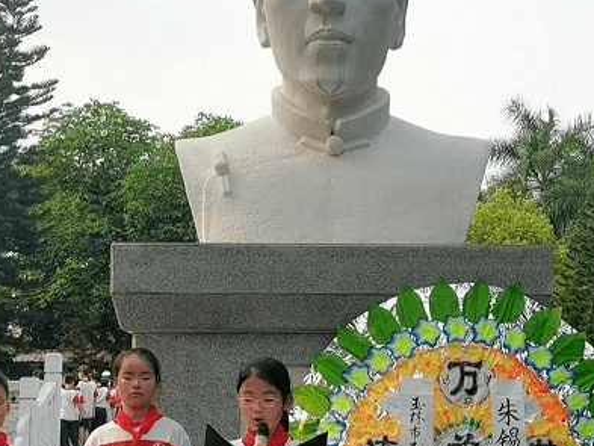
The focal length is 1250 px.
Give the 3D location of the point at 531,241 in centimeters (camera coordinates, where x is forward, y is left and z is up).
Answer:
(3165, -600, -46)

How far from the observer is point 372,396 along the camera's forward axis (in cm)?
430

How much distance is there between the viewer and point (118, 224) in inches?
1511

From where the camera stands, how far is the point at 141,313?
4.85 m

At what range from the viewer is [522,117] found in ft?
123

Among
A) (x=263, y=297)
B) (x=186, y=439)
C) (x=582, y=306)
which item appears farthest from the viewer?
(x=582, y=306)

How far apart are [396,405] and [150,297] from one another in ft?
3.74

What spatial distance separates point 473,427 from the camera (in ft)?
14.0

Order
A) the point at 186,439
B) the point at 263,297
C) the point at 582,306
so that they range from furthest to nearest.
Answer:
the point at 582,306
the point at 263,297
the point at 186,439

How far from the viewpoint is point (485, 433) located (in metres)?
4.26

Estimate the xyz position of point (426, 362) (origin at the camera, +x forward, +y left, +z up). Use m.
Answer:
(4.32, -0.45, -0.49)

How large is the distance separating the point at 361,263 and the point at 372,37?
110 cm

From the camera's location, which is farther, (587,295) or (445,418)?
(587,295)

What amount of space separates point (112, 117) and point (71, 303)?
23.4 ft

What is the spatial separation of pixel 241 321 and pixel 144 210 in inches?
1285

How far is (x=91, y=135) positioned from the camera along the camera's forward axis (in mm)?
40437

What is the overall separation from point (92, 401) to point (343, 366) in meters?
17.1

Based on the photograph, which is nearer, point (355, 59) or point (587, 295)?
point (355, 59)

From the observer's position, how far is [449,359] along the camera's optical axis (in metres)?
4.31

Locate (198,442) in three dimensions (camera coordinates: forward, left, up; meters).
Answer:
(4.75, 0.37, -0.84)

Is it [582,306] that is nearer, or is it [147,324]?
[147,324]

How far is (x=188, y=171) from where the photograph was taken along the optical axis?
18.2ft

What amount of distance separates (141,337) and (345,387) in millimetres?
968
